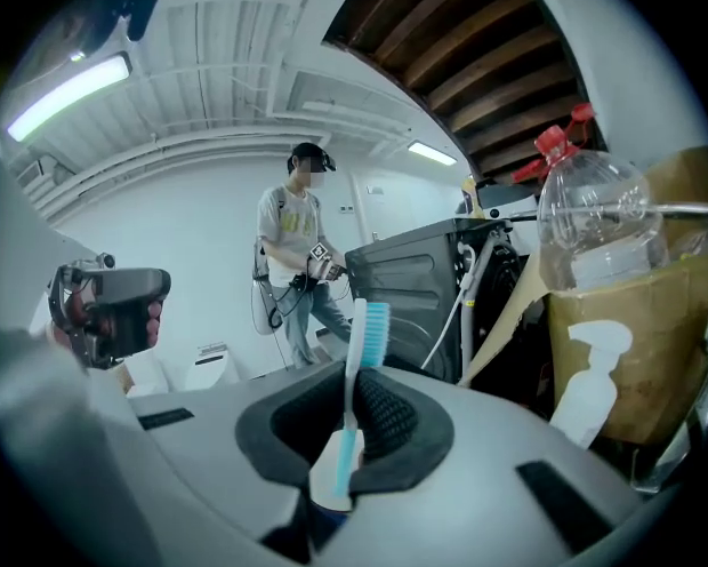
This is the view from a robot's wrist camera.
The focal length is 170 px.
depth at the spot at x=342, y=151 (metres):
2.17
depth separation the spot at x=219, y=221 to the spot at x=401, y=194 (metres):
1.15
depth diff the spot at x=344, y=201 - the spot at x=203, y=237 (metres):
0.75
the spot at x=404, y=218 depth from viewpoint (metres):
2.72
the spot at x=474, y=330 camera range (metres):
0.35
